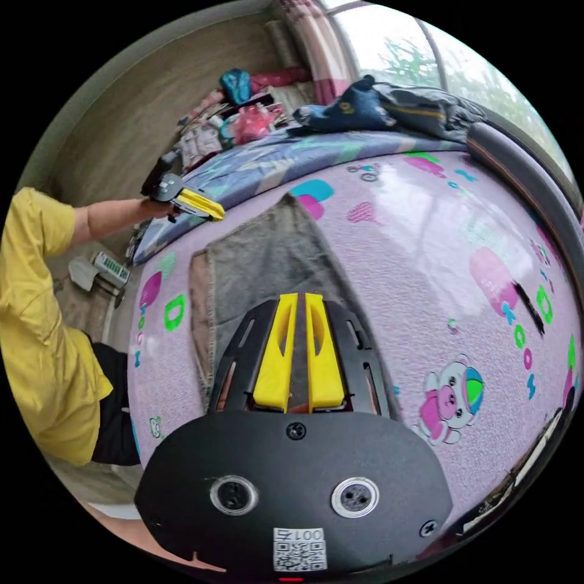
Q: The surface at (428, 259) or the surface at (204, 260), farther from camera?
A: The surface at (204, 260)
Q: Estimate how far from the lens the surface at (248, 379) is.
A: Roughly 65 mm
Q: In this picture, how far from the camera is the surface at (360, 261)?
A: Roughly 286 mm
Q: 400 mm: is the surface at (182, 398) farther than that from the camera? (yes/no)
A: No
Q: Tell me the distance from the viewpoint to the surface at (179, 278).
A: Roughly 423 mm
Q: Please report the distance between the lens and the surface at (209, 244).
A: Roughly 447 mm
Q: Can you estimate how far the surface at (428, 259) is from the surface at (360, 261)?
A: Roughly 131 mm
